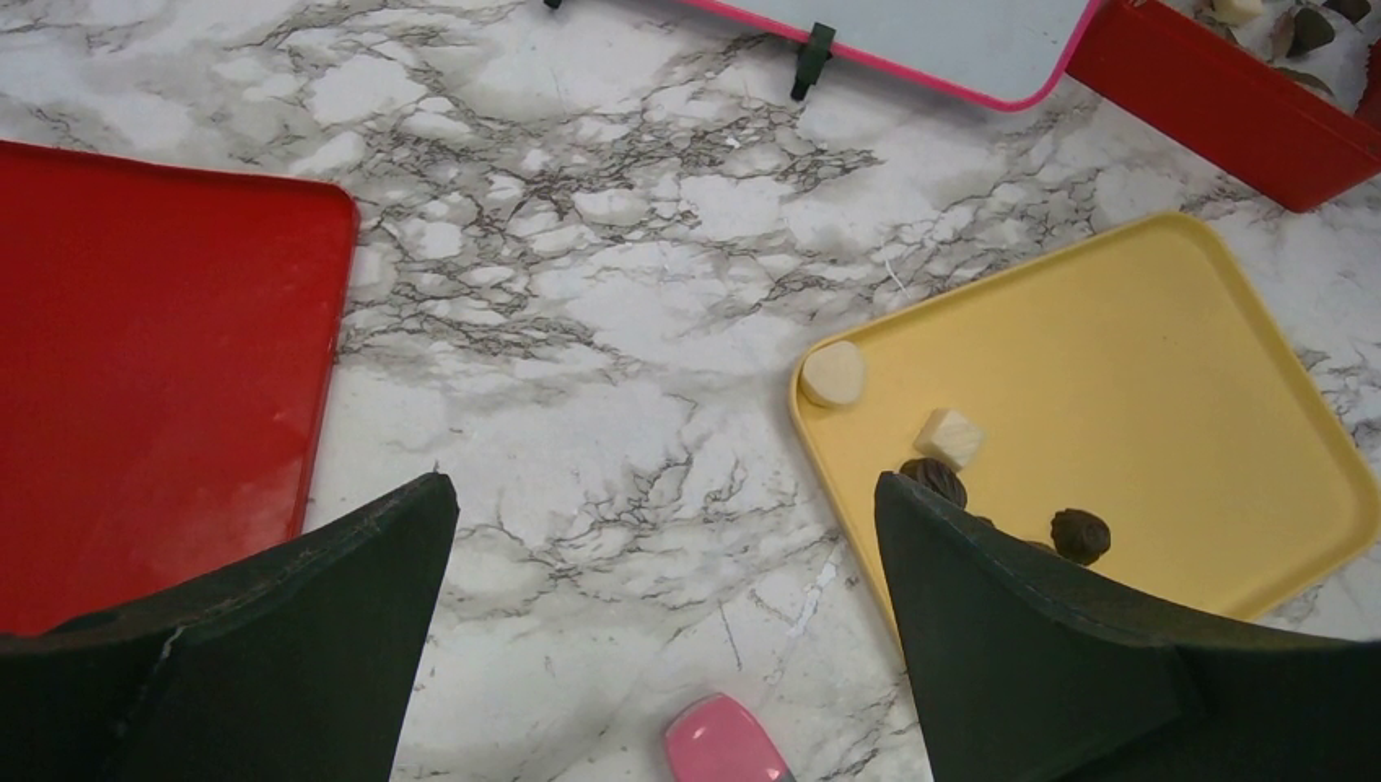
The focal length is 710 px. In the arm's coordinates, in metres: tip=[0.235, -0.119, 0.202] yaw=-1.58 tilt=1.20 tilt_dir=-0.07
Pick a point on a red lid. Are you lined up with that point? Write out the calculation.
Red lid: pixel (149, 360)
Spot straight below the gripper: (610, 570)
Gap right in the image ≈ -0.211 m
Gap up in the image ≈ 0.088 m
Image right, in the arm's axes = (cos(yaw), sin(yaw)) = (cos(-1.58), sin(-1.58)) = (-0.009, -1.000)
Image up, in the arm's axes = (-sin(yaw), cos(yaw)) = (1.000, -0.009)
Move = gap right × image right + gap up × image up = -0.211 × (-0.009, -1.000) + 0.088 × (1.000, -0.009) = (0.090, 0.210) m
New position = tip + move = (0.235, -0.119) + (0.090, 0.210) = (0.325, 0.091) m
Length of the move = √(0.090² + 0.210²) = 0.228 m
Lined up (within 0.02 m)? 0.228 ≥ 0.02, so no
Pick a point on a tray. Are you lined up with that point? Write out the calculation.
Tray: pixel (1140, 375)
Spot straight below the gripper: (610, 570)
Gap right in the image ≈ 0.301 m
Gap up in the image ≈ 0.112 m
Image right, in the arm's axes = (cos(yaw), sin(yaw)) = (cos(-1.58), sin(-1.58)) = (-0.009, -1.000)
Image up, in the arm's axes = (-sin(yaw), cos(yaw)) = (1.000, -0.009)
Move = gap right × image right + gap up × image up = 0.301 × (-0.009, -1.000) + 0.112 × (1.000, -0.009) = (0.109, -0.302) m
New position = tip + move = (0.235, -0.119) + (0.109, -0.302) = (0.344, -0.421) m
Length of the move = √(0.109² + (-0.302)²) = 0.321 m
Lined up (within 0.02 m)? 0.321 ≥ 0.02, so no
